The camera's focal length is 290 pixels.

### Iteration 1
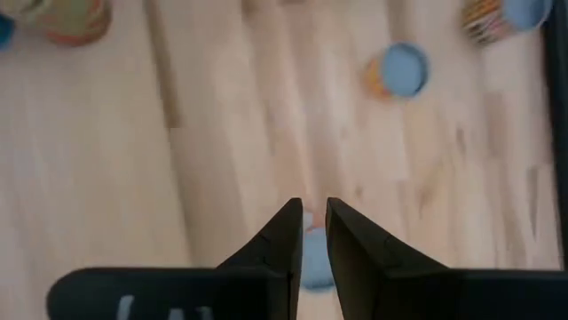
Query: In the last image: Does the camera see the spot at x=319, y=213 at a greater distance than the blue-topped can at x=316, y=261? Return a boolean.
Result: True

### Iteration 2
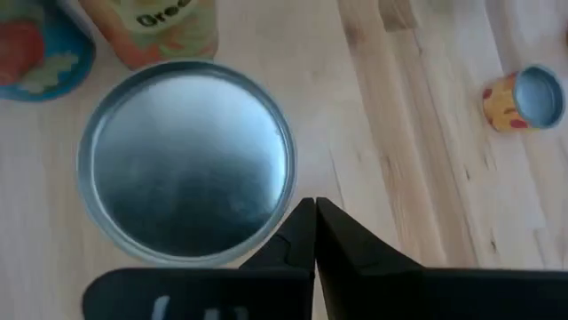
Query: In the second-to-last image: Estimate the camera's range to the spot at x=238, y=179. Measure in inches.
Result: 13.3 inches from the camera.

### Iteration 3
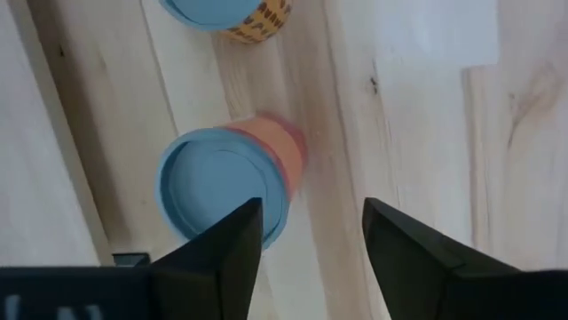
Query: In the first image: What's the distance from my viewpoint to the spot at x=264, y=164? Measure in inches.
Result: Around 13.5 inches.
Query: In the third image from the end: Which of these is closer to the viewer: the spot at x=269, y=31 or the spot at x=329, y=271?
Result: That's the spot at x=329, y=271.
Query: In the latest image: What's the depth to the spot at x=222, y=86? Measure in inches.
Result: Its depth is about 8.0 inches.
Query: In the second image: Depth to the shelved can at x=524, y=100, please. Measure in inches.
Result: 11.2 inches or so.
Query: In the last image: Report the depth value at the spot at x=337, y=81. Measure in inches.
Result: The depth is 7.4 inches.
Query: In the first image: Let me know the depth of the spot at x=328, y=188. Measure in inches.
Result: 14.1 inches or so.
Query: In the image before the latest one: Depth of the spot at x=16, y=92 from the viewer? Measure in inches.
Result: The spot at x=16, y=92 sits about 6.5 inches away.
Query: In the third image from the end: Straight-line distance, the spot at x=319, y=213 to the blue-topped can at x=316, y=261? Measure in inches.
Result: roughly 3.3 inches
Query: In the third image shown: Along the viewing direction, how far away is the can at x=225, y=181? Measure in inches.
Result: Roughly 5.2 inches from the viewpoint.
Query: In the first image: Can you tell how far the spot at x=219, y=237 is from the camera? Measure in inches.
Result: I'd estimate 13.3 inches.
